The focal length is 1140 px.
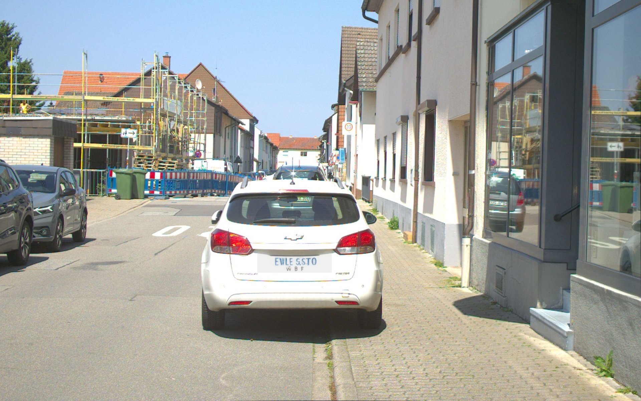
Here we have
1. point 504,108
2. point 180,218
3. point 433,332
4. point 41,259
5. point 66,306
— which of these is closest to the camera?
point 433,332

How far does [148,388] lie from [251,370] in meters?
1.12

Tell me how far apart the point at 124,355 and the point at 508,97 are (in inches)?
286

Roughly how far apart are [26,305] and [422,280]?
6.32 m

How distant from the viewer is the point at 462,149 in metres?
19.0

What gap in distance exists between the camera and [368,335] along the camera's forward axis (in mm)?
11267

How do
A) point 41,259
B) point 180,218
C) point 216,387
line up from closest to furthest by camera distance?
1. point 216,387
2. point 41,259
3. point 180,218

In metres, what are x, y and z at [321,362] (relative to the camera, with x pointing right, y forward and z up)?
(0.02, 9.86, -1.42)

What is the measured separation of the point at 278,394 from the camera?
8283 millimetres

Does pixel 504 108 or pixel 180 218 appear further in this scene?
pixel 180 218

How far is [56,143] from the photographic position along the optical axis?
1381 inches

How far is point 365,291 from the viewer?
414 inches

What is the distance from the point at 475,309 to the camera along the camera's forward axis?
12949 millimetres

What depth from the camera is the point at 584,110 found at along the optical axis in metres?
10.9

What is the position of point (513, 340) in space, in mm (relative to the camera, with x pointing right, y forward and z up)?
(1803, 10541, -1318)

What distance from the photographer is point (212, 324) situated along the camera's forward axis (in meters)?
11.2

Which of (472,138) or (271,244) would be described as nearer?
(271,244)

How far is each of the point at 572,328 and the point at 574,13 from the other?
9.95ft

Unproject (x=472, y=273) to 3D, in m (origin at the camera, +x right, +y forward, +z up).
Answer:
(2.09, 15.51, -1.03)

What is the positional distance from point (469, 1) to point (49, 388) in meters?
11.2

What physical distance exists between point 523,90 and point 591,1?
2264mm

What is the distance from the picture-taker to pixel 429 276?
17.4 metres

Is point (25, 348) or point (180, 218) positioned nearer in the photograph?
point (25, 348)
